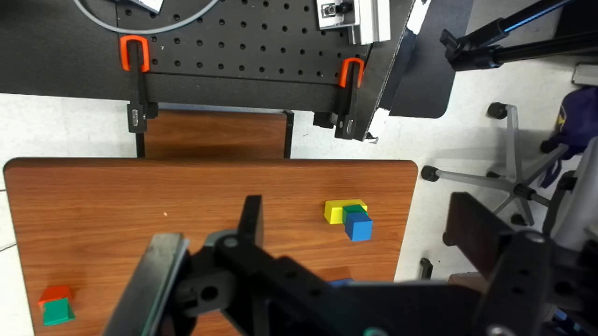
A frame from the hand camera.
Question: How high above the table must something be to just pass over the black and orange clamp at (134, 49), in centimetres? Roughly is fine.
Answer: 3

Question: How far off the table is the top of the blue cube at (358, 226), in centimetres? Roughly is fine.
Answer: 9

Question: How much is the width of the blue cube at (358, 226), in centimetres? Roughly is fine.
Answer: 4

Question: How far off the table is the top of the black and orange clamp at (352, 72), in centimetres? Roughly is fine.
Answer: 4

